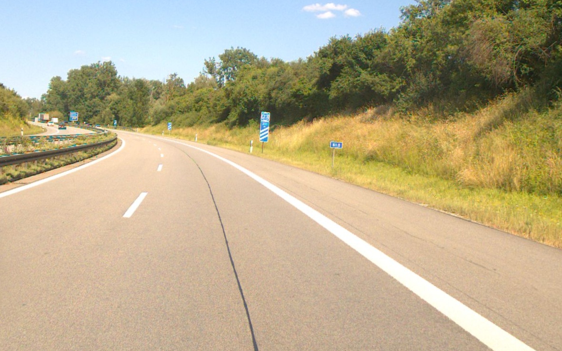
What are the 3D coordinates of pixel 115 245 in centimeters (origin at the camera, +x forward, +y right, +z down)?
(1067, -230, 93)

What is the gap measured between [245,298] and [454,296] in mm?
2006

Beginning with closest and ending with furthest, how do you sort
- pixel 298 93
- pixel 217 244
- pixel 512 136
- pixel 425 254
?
pixel 425 254
pixel 217 244
pixel 512 136
pixel 298 93

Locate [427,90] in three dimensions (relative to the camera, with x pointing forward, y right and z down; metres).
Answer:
(42.20, 7.88, -4.42)

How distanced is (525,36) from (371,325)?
27.5 meters

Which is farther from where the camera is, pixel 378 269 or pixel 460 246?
pixel 460 246

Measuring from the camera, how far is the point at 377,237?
1180 centimetres

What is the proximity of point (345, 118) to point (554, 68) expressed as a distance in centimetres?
2745

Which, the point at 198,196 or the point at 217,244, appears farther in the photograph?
the point at 198,196

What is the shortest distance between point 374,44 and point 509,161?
33132 mm

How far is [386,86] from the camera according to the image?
52790 millimetres

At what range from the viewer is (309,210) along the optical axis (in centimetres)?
1561

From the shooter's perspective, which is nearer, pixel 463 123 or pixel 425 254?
pixel 425 254

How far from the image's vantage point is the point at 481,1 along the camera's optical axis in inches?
1324

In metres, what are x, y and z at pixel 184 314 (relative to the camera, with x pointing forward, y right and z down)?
(6.69, -0.84, 1.15)

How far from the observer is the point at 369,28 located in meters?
56.1

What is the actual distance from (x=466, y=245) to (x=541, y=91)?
63.1 feet

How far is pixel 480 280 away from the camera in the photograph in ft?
27.6

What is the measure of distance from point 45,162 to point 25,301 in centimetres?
2646

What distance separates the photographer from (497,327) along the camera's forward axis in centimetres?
638

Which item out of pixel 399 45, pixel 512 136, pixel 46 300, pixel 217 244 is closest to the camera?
pixel 46 300

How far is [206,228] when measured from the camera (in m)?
12.8

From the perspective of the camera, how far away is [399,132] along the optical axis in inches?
1509
